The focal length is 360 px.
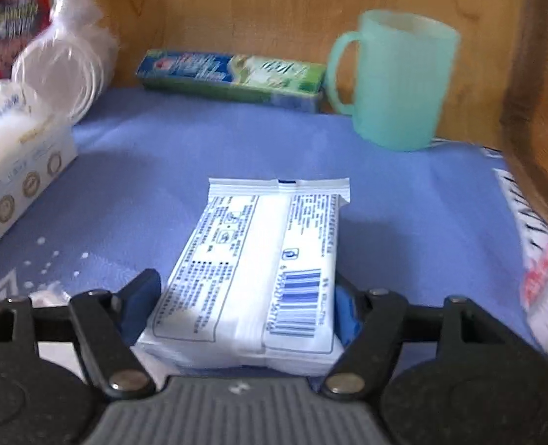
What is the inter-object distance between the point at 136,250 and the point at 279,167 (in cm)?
11.5

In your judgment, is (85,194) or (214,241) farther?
(85,194)

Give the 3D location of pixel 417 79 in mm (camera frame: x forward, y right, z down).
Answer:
(249, 111, -105)

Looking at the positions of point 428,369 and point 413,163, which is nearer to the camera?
point 428,369

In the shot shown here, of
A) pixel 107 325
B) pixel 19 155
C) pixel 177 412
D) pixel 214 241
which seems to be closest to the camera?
pixel 177 412

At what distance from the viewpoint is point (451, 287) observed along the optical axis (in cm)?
16.8

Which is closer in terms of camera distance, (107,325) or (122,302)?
(107,325)

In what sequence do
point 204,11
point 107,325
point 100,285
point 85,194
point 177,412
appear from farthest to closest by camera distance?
1. point 204,11
2. point 85,194
3. point 100,285
4. point 107,325
5. point 177,412

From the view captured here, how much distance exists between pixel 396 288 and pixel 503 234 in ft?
0.300

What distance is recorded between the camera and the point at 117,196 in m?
0.219

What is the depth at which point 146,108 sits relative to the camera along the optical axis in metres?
0.328

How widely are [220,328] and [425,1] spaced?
34.7 cm

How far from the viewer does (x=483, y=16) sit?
0.275 m

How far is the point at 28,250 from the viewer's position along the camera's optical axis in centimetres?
17.5

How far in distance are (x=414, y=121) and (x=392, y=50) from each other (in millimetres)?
60

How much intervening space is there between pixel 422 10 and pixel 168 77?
0.270 meters

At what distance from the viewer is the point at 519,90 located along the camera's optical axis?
27.9 cm

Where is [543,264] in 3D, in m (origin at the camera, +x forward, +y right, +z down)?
(0.143, 0.132, 0.024)

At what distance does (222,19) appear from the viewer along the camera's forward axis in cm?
36.5

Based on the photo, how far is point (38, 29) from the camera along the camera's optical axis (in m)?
0.308

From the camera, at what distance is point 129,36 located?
0.405 meters

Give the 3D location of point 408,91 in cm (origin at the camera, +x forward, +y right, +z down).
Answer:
(25.6, 10.6, -9.8)

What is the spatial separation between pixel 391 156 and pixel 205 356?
0.712 ft
